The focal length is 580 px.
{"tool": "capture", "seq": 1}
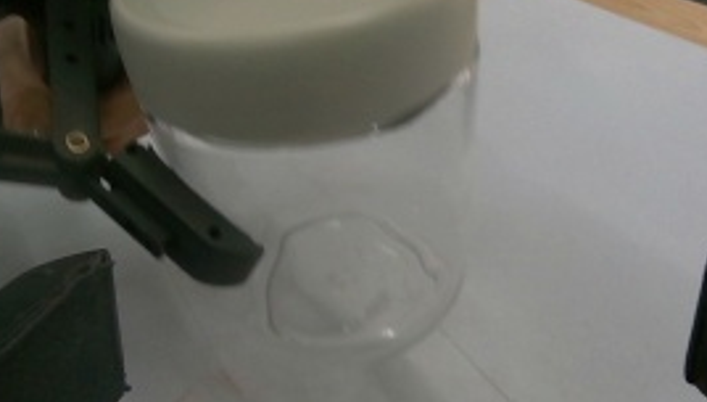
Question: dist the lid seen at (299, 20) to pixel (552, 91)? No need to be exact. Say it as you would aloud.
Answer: Thirty-three centimetres

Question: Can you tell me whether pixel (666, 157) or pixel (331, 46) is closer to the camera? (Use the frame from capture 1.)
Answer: Pixel (331, 46)

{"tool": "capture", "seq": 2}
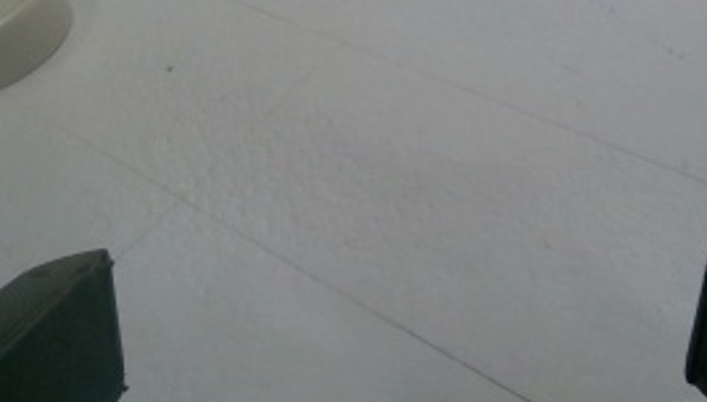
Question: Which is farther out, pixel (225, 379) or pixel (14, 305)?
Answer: Pixel (225, 379)

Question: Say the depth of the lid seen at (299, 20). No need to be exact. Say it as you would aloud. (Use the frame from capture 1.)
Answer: Eleven centimetres

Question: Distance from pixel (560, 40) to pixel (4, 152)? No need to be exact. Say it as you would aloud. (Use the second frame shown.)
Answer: Twenty-one centimetres

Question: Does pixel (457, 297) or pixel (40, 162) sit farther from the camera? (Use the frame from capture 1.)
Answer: Pixel (457, 297)

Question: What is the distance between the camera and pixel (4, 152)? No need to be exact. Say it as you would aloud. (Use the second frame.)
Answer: Twenty-one centimetres

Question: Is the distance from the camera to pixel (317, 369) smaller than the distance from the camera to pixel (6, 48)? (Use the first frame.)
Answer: No

